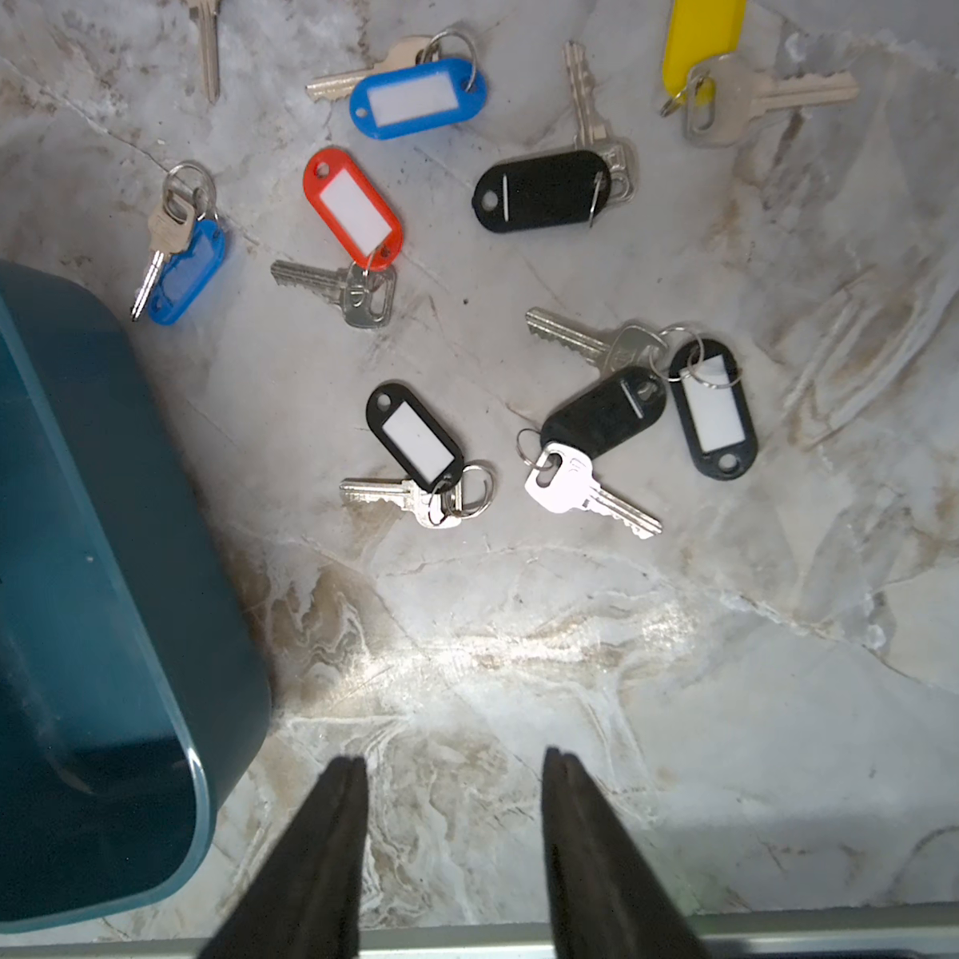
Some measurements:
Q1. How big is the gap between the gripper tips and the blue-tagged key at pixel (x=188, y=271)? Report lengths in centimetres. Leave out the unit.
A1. 21.3

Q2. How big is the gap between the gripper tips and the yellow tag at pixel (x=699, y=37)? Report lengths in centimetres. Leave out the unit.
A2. 21.5

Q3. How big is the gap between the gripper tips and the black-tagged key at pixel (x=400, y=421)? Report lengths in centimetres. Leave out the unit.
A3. 14.1

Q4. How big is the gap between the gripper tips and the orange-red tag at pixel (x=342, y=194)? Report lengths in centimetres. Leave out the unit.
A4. 19.2

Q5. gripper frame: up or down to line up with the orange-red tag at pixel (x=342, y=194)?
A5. up

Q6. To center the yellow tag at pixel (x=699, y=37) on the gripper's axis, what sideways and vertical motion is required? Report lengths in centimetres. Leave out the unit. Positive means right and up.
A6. 7.7, 12.9

